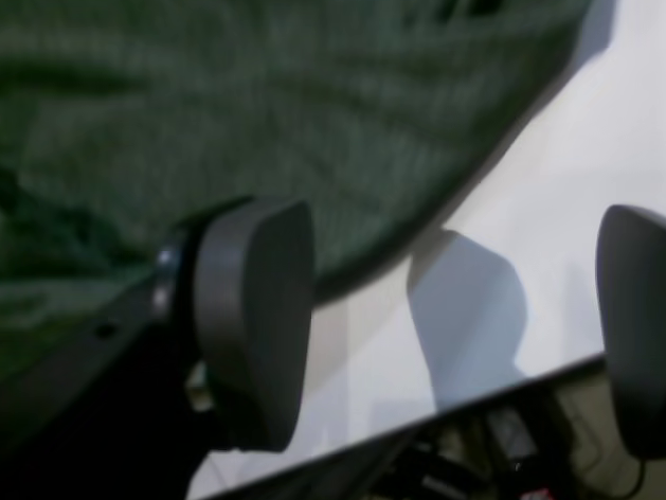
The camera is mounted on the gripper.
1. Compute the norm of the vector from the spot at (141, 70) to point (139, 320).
0.117 meters
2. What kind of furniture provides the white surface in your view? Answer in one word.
table
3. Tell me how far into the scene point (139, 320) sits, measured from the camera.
0.081 meters
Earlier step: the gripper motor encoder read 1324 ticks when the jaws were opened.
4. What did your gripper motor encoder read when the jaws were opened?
1324 ticks
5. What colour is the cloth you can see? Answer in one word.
green
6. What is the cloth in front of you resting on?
a white table
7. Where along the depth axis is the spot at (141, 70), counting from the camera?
0.179 meters
